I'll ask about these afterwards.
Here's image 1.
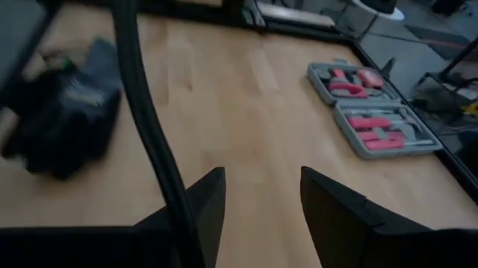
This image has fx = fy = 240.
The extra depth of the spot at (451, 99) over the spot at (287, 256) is 1.988 m.
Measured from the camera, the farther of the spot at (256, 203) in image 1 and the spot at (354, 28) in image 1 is the spot at (354, 28) in image 1.
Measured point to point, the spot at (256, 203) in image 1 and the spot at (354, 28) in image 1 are 3.325 m apart.
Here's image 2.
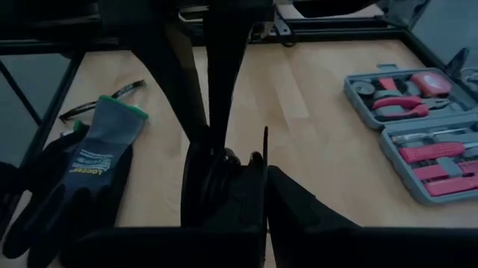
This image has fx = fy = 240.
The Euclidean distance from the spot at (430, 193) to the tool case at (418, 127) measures 0.113 m.
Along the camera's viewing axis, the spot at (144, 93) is 0.427 m out.
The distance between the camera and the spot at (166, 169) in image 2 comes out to 0.338 m.
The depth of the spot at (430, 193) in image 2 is 0.304 m.
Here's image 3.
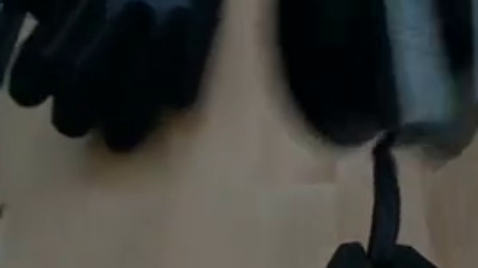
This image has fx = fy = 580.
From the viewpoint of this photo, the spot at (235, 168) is 0.303 m away.
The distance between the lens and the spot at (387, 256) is 0.094 m.
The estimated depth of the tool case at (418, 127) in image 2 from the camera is 0.369 m.
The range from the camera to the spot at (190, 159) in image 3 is 0.313 m.
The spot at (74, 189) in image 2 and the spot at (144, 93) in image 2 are 0.209 m apart.
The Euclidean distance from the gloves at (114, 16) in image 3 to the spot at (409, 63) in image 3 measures 0.230 m.
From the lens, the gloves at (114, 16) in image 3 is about 0.322 m away.
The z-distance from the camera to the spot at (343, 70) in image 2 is 0.486 m.
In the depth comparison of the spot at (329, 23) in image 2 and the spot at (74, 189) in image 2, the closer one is the spot at (74, 189) in image 2.
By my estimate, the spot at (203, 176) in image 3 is 0.305 m from the camera.
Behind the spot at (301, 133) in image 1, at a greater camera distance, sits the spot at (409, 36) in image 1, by 2.983 m.
